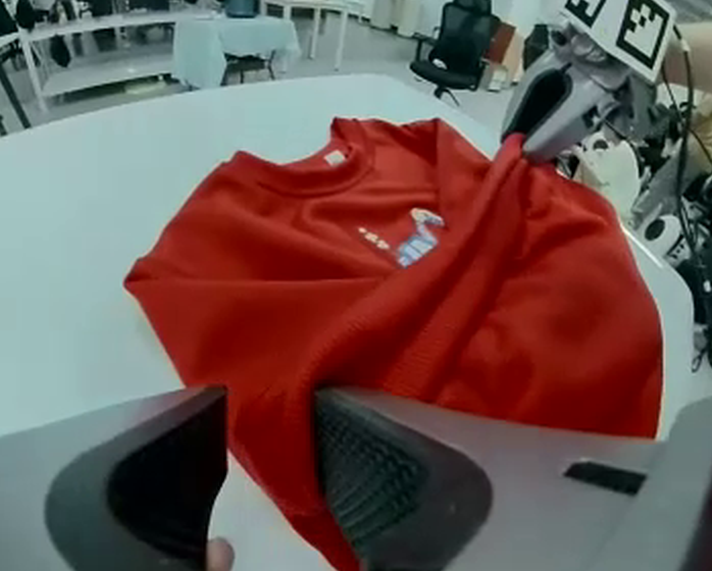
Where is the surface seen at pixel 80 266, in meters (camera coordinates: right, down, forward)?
(-0.174, -0.006, 0.147)

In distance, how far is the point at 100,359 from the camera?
125mm

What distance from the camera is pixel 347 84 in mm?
445

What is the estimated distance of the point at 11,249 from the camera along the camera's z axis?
0.130 meters

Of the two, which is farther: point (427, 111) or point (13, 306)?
point (427, 111)

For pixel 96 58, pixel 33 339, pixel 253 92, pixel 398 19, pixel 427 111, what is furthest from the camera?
pixel 398 19

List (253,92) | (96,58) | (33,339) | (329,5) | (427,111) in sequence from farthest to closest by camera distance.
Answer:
(329,5)
(96,58)
(427,111)
(253,92)
(33,339)

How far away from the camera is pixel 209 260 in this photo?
6.45 inches

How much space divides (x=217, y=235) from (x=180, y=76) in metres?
2.410

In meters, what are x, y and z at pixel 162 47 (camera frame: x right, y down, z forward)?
(-1.820, -2.375, 2.081)

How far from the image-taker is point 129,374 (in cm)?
12.7

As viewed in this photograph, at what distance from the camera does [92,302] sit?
138mm

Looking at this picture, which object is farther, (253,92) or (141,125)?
(253,92)

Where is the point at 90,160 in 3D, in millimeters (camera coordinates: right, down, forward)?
(-244, -114, 202)

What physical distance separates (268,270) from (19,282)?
0.551ft

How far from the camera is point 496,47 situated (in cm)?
384.0

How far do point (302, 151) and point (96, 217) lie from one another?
20.1 centimetres

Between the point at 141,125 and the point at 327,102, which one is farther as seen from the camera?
the point at 327,102

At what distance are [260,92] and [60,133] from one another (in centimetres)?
26.7

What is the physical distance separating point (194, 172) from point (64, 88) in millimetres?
2760

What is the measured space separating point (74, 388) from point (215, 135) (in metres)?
0.266

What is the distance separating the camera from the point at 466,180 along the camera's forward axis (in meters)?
0.267

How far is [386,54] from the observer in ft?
12.371
